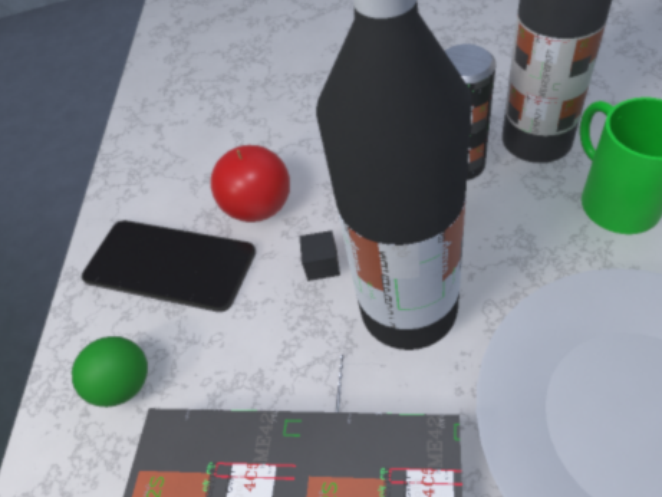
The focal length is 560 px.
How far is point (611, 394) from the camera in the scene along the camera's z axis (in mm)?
423

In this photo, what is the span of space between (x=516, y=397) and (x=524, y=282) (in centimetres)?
11.3

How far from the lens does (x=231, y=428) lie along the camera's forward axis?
1.394ft

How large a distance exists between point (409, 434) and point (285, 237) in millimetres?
241

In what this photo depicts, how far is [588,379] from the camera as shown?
1.419 feet

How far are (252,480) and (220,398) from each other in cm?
9.3

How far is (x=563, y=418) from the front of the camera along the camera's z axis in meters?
0.419

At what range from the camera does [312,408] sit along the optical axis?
460 millimetres

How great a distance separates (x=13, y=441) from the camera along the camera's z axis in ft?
1.594

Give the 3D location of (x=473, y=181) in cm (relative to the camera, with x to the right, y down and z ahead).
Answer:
(14.7, -6.9, 57.1)

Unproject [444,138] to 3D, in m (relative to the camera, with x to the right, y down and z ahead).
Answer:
(0.059, -0.057, 0.288)

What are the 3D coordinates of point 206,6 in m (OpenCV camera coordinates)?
(-0.183, -0.357, 0.836)

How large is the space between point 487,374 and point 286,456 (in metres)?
0.164

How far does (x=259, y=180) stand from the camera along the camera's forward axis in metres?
0.529

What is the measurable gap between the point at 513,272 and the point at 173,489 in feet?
1.073

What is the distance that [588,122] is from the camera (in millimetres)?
519

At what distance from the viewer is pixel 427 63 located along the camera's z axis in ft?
0.890
